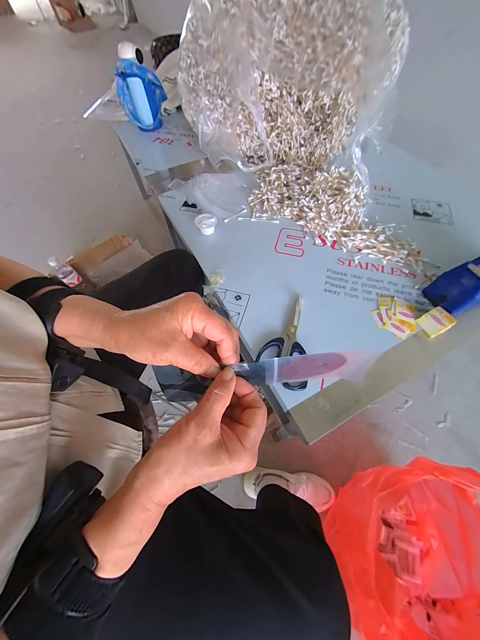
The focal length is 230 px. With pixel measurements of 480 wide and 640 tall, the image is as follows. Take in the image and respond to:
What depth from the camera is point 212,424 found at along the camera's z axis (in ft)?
0.61

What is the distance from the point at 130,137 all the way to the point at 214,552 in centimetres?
119.6

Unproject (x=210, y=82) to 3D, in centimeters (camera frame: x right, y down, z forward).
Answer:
(-7.9, -64.5, 63.2)

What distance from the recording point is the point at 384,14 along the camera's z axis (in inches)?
20.37

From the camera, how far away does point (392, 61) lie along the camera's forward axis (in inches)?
21.18

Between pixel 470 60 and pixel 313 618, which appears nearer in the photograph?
pixel 313 618

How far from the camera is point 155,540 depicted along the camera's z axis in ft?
0.86

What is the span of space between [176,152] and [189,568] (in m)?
1.07

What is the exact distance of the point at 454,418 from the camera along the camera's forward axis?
0.79m

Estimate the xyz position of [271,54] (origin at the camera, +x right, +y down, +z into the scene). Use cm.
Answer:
(8.1, -68.5, 60.0)

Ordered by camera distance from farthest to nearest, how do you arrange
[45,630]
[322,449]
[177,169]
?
[177,169]
[322,449]
[45,630]

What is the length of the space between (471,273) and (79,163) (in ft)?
7.59

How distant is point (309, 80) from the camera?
58.1 cm

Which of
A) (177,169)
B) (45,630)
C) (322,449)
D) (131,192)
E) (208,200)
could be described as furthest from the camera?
(131,192)

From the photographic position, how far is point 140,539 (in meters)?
0.17

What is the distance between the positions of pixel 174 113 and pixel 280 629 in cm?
137.9

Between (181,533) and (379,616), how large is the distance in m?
0.40

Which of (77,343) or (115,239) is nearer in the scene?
(77,343)

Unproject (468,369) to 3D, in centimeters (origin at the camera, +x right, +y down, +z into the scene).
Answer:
(81.3, 17.7, 82.6)

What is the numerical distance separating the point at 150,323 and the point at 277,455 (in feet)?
2.36

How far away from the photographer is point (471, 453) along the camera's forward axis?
2.435ft

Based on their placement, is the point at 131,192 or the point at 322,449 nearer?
the point at 322,449

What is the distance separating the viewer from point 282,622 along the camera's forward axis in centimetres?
24.4
